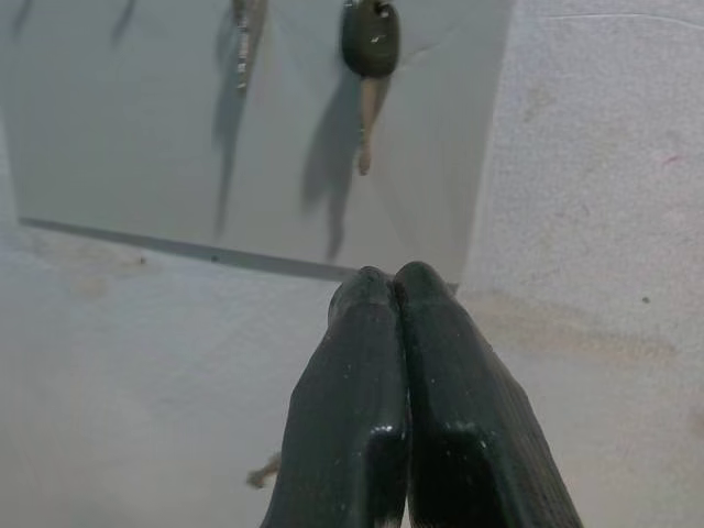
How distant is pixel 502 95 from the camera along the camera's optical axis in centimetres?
21.8

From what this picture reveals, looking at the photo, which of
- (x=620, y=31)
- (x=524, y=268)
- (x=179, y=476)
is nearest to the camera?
(x=620, y=31)

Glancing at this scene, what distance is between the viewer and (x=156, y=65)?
0.25 m

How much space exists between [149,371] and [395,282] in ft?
0.95

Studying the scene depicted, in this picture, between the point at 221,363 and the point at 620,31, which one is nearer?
the point at 620,31

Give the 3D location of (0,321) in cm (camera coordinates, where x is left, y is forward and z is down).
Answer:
(26.9, 34.0, 4.7)

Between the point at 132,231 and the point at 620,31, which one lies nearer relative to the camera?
the point at 620,31

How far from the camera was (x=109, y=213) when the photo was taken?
0.29 meters

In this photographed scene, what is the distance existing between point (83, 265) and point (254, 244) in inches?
5.18

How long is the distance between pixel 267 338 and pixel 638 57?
0.832ft

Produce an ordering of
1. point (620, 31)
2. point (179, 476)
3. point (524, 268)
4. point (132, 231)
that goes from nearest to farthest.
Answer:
point (620, 31) → point (524, 268) → point (132, 231) → point (179, 476)

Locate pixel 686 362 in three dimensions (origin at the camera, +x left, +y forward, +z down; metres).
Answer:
(-0.186, 0.247, 0.057)

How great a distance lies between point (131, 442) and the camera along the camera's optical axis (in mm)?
353

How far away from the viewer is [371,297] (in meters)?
0.08

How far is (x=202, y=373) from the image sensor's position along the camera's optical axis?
0.32 meters

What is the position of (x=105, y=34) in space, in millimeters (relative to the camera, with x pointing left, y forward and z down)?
(138, 248, -126)

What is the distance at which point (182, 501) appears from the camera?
36.2cm

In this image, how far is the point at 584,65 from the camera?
0.688 ft

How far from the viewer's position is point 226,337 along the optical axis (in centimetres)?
30.1

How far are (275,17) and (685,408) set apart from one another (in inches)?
12.32

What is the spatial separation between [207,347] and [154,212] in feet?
0.32

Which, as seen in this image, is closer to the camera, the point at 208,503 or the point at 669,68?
the point at 669,68

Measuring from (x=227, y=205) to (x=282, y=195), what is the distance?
36 mm
